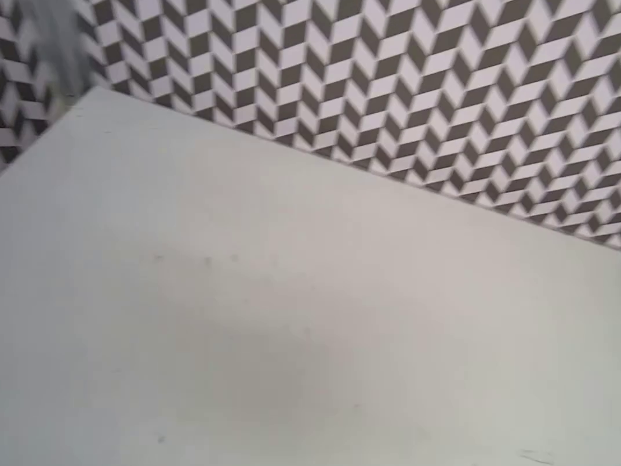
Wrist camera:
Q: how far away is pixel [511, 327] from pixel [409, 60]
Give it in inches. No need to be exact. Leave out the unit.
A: 11
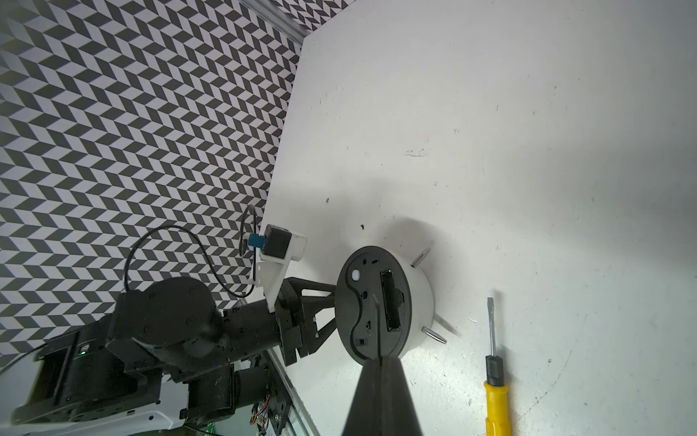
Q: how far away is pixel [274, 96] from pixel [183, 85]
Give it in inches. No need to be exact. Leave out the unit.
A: 8
